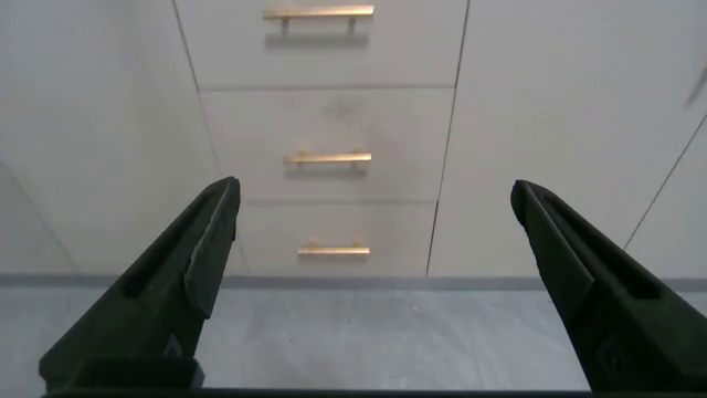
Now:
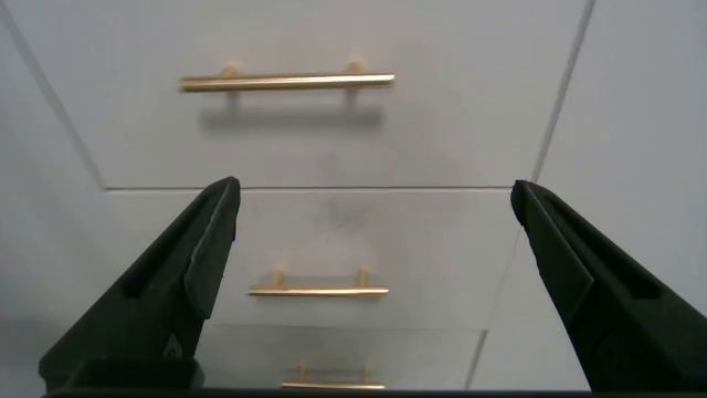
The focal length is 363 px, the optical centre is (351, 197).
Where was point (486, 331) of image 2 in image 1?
[437, 203]
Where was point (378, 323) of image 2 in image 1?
[365, 198]
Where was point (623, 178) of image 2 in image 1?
[506, 79]
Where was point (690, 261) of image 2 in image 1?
[559, 143]
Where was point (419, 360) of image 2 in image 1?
[394, 236]
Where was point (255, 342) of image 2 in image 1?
[279, 220]
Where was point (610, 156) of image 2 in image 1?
[496, 64]
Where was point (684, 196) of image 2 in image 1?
[543, 92]
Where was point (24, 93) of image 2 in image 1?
[168, 20]
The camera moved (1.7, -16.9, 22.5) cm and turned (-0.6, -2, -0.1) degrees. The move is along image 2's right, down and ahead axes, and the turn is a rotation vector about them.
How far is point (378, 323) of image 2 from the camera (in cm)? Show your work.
Same point in image 1: (365, 198)
Lens distortion: small
Without the rotation = (365, 198) rotated by (0.6, 2, 0.1) degrees = (378, 194)
Disparity in y = 194 - 323 = -129 px
Pixels from centre = 194 - 197 = -3 px
Depth = (focal length · move down - pixels from centre · move ahead) / disparity = (363 · (-16.9) - (-3) · 22.5) / (-129) = (-6134.7 - (-67.5)) / (-129) = -6067.2 / (-129) = 47.0 cm
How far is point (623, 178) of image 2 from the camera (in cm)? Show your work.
Same point in image 1: (506, 79)
Lens distortion: small
Without the rotation = (506, 79) rotated by (0.6, 2, 0.1) degrees = (522, 73)
Disparity in y = 73 - 178 = -105 px
Pixels from centre = 73 - 197 = -124 px
Depth = (focal length · move down - pixels from centre · move ahead) / disparity = (363 · (-16.9) - (-124) · 22.5) / (-105) = (-6134.7 - (-2790)) / (-105) = -3344.7 / (-105) = 31.9 cm
